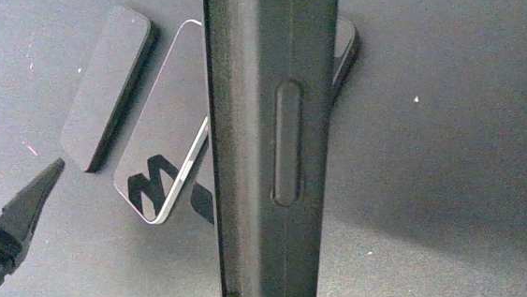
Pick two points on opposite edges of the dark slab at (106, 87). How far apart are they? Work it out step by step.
Physical size ≈ 14.7 cm
Edges: (77, 164), (136, 12)
Apparent size = √((136 − 77)² + (164 − 12)²) = 163 px
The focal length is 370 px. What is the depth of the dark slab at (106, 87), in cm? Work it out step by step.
Depth = focal length × physical size / apparent size = 370 × 14.7 / 163 = 33.4 cm
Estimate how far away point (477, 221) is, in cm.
16.8
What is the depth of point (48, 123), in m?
0.388
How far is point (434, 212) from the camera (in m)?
0.178
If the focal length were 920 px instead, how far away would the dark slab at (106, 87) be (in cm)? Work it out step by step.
Depth = focal length × physical size / apparent size = 920 × 14.7 / 163 = 83.0 cm
